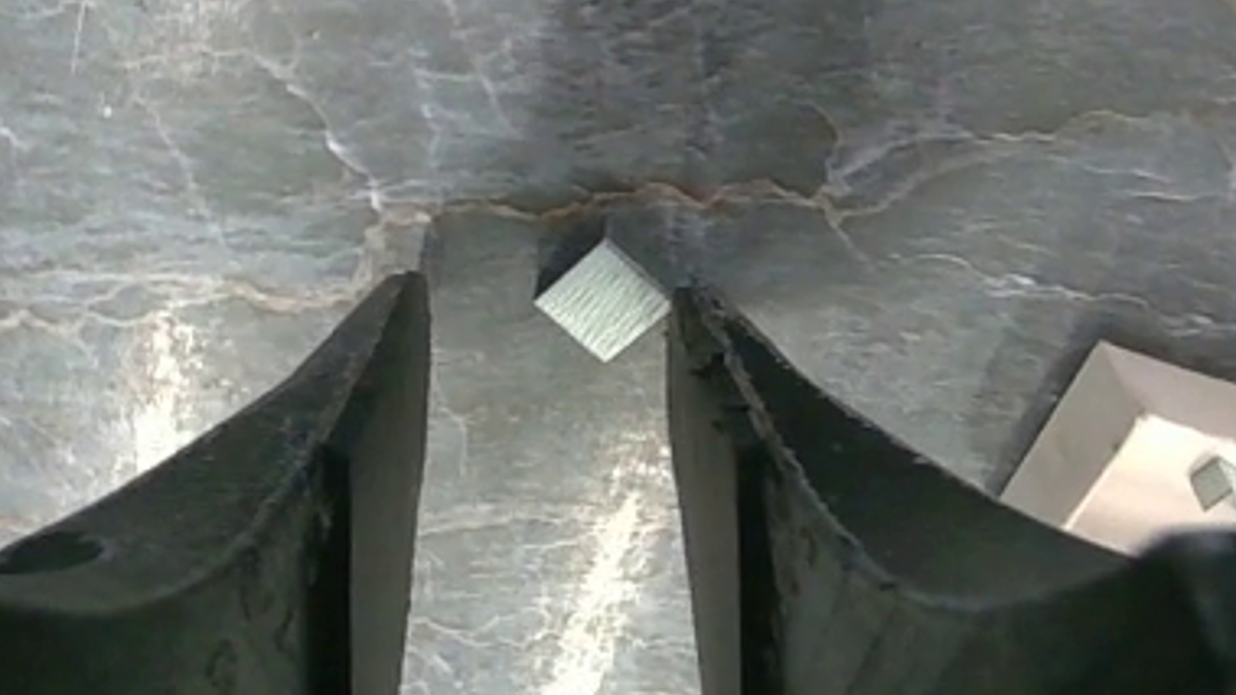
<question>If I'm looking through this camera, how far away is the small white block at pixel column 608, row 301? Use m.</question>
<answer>Maybe 0.153 metres.</answer>
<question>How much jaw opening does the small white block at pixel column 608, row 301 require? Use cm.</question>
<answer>1.2 centimetres wide.</answer>
